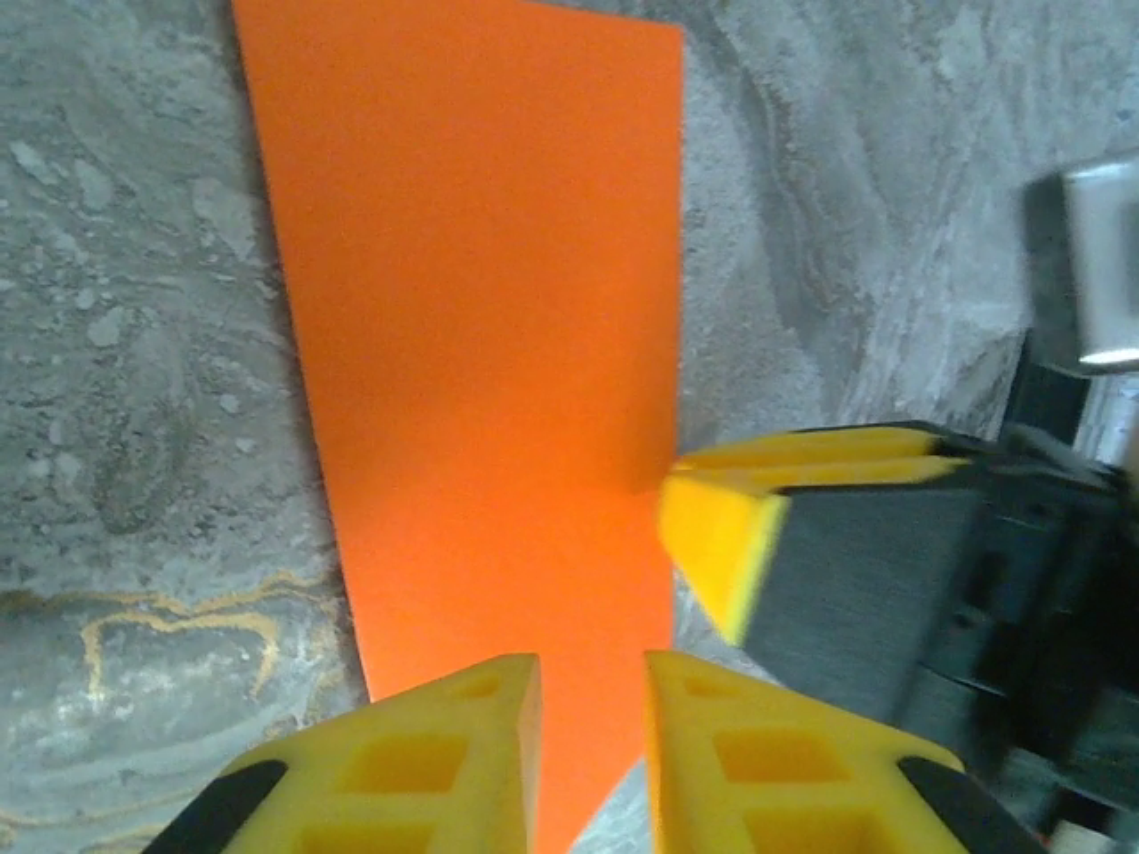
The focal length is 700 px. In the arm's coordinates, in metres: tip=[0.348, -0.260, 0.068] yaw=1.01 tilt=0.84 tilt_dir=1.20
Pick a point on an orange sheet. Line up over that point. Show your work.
Orange sheet: at (472, 159)
Where the gripper would land: (379, 565)
Gap right in the image ≈ 0.024 m
Gap up in the image ≈ 0.069 m
Image right, in the arm's axes = (cos(yaw), sin(yaw)) = (cos(1.01), sin(1.01)) = (0.532, 0.847)
Image up, in the arm's axes = (-sin(yaw), cos(yaw)) = (-0.847, 0.532)
Move = gap right × image right + gap up × image up = 0.024 × (0.532, 0.847) + 0.069 × (-0.847, 0.532) = (-0.046, 0.057) m
Goal = tip + move = (0.348, -0.260) + (-0.046, 0.057) = (0.302, -0.203) m
Distance to move = √((-0.046)² + 0.057²) = 0.073 m
Lined up already (within 0.02 m)? 0.073 ≥ 0.02, so no
